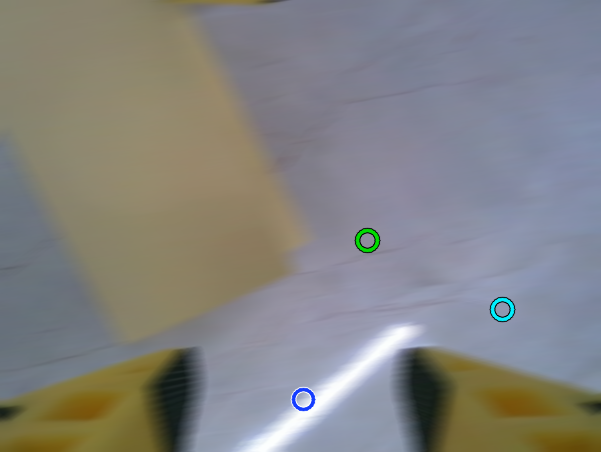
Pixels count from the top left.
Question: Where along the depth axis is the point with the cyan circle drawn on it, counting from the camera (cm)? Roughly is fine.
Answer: 21

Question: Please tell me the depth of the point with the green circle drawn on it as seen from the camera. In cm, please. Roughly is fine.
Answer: 19

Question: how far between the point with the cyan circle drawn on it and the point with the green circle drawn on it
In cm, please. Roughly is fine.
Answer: 9

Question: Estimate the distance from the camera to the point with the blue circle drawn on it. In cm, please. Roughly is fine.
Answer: 17

